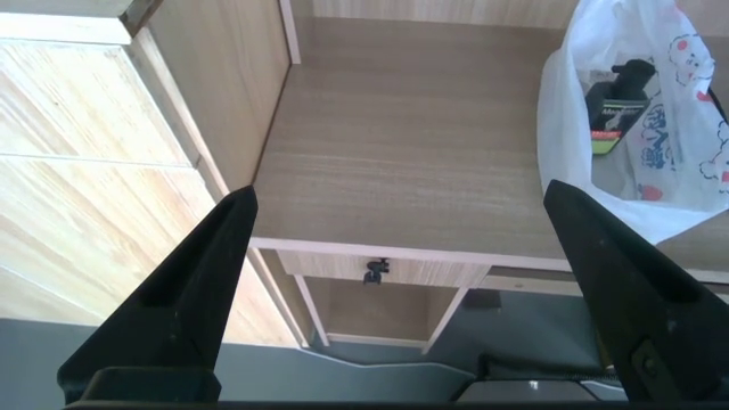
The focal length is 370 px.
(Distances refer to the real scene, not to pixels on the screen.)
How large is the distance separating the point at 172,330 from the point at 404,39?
66.1 cm

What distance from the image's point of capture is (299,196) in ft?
1.518

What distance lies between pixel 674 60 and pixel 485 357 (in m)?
0.812

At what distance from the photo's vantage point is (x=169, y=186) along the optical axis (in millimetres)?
376

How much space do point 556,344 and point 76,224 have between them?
3.695ft

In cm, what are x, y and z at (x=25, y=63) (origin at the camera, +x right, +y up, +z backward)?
(-23.7, 10.5, -26.1)

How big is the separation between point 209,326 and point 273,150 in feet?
1.406

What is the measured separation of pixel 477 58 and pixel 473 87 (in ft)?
0.246

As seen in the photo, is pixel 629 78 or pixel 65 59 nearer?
pixel 65 59

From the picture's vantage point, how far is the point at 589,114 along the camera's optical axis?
0.452 metres

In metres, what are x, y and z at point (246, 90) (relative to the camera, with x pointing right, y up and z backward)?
(-0.137, 0.143, -0.437)

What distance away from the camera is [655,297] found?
80mm

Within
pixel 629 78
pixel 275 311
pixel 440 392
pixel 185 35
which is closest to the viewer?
pixel 185 35

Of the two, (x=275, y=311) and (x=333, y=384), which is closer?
(x=275, y=311)

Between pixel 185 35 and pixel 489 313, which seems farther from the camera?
pixel 489 313

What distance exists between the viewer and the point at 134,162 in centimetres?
34.8

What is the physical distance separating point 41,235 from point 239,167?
1.030 ft

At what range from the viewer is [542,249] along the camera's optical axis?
16.81 inches

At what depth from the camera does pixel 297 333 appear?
89.2cm

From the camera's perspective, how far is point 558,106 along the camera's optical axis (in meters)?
0.441

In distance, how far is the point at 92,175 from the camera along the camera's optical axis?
0.373 metres

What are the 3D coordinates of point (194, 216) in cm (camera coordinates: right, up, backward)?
(-19.2, -0.5, -42.5)

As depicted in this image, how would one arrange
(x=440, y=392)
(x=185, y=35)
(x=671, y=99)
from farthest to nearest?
(x=440, y=392)
(x=671, y=99)
(x=185, y=35)
